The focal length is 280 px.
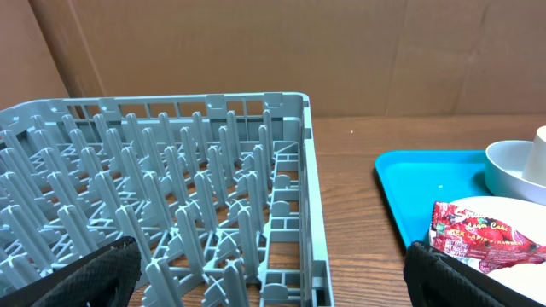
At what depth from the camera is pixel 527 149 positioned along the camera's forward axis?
1.225 feet

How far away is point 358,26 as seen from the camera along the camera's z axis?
51.7 cm

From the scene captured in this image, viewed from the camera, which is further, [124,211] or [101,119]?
[101,119]

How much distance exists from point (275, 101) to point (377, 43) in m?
0.25

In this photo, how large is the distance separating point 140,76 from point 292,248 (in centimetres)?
52.1

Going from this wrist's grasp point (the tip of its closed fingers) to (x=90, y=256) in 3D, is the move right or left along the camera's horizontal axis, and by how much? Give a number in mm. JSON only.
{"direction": "left", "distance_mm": 49}

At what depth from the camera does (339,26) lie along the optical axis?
1.709ft

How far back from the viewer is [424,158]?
430 mm

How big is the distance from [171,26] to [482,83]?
25.06 inches

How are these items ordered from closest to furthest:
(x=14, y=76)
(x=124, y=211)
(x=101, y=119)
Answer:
(x=124, y=211) < (x=101, y=119) < (x=14, y=76)

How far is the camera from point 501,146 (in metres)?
0.38

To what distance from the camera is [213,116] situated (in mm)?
456

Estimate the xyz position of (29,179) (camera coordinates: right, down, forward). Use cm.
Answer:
(-33.4, 3.4, 37.4)

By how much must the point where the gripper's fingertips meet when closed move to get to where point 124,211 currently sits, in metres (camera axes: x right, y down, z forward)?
(-0.124, 0.014, 0.136)

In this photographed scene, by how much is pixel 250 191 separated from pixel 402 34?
44.5 centimetres

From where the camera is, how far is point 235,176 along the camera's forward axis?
0.41 metres

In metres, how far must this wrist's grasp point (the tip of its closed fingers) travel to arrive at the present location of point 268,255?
0.20

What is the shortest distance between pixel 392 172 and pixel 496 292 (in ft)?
1.23

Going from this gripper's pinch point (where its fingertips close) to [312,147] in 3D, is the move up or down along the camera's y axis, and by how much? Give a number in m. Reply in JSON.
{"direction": "up", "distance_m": 0.041}

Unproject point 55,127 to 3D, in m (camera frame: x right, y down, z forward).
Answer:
(-0.370, -0.046, 0.463)

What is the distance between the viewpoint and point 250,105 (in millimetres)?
483

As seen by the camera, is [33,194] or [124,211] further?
[33,194]

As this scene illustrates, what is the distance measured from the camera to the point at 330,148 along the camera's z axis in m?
0.49

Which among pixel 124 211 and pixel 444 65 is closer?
pixel 124 211

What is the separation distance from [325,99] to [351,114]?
0.07 metres

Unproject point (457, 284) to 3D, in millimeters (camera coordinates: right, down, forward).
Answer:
(47, 33, 70)

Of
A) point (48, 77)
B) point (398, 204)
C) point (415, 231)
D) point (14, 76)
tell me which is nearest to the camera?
point (415, 231)
